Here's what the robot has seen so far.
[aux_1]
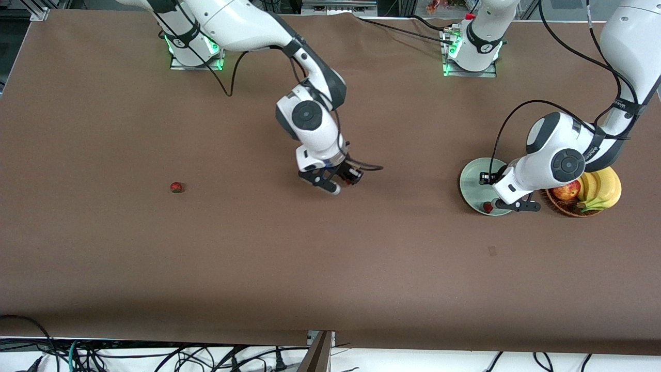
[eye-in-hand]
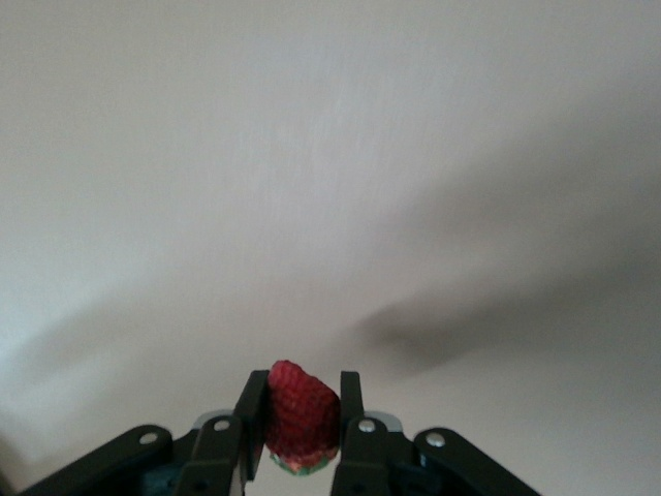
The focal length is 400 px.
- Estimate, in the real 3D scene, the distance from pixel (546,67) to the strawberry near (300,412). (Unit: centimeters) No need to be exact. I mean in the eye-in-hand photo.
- Around 17 centimetres.
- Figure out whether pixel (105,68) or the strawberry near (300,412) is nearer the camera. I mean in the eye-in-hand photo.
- The strawberry near (300,412).
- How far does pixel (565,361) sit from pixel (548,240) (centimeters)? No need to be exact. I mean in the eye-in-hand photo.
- Around 6 centimetres.
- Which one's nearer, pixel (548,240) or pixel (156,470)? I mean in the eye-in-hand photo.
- Pixel (156,470).
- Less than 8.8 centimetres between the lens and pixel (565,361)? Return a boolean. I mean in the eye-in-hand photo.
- False
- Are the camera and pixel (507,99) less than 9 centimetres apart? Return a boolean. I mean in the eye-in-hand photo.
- False
